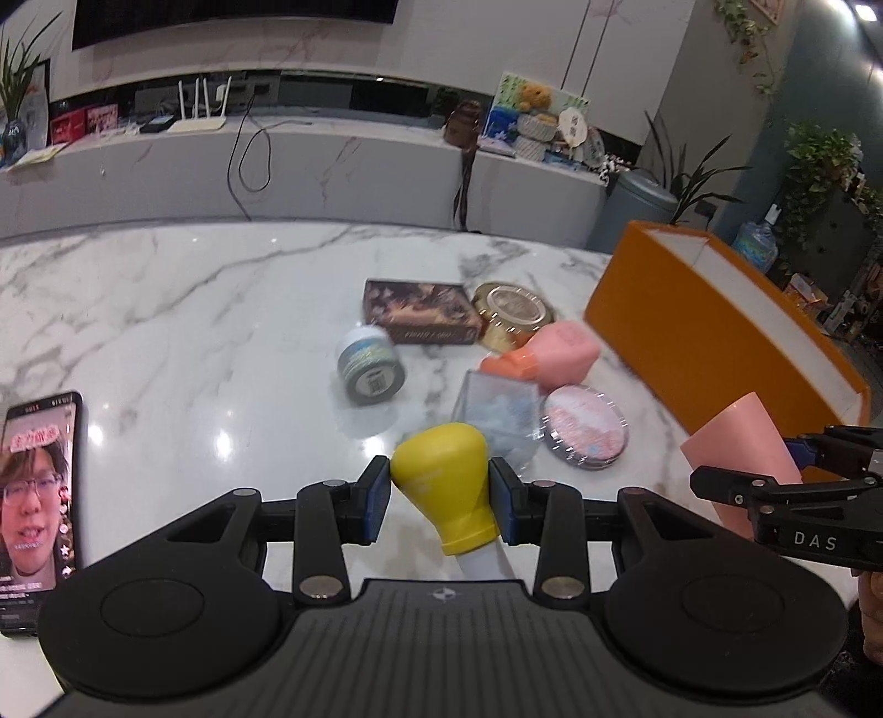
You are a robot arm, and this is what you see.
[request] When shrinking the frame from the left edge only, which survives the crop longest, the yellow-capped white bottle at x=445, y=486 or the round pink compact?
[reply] The round pink compact
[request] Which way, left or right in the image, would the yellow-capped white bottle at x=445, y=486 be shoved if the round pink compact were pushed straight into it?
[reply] Left
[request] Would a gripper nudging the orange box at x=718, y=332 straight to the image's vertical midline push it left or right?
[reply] Left
